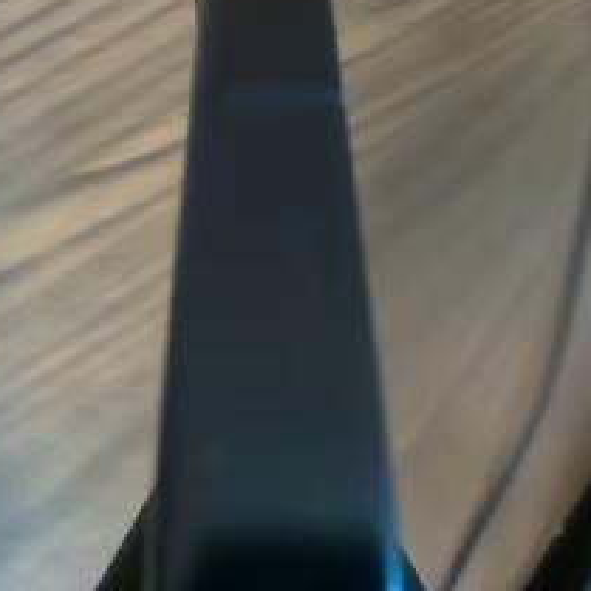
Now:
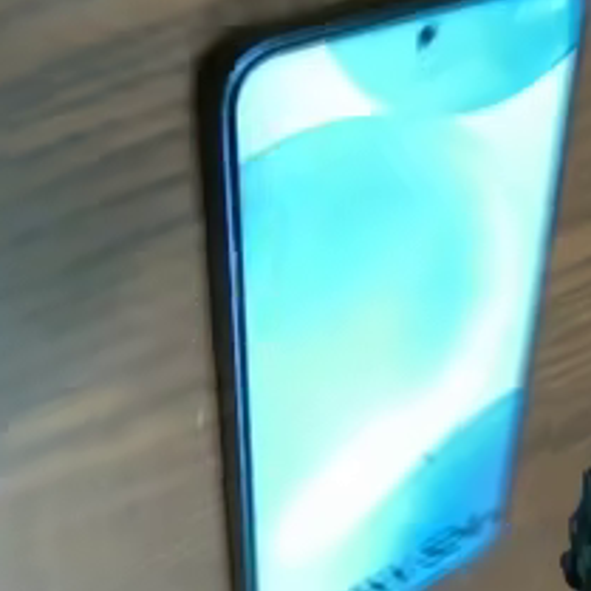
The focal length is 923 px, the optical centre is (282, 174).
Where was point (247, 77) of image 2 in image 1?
out of view
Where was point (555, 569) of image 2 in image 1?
hidden
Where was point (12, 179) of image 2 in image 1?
out of view
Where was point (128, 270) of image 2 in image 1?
out of view
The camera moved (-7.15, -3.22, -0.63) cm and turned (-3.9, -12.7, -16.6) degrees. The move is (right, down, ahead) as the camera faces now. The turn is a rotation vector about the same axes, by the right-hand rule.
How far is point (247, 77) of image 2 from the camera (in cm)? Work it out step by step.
In image 1: out of view, so can't triangulate
Depth ~ 13.3 cm
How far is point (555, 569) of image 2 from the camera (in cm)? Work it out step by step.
In image 1: hidden, so can't triangulate
Depth ~ 29.6 cm
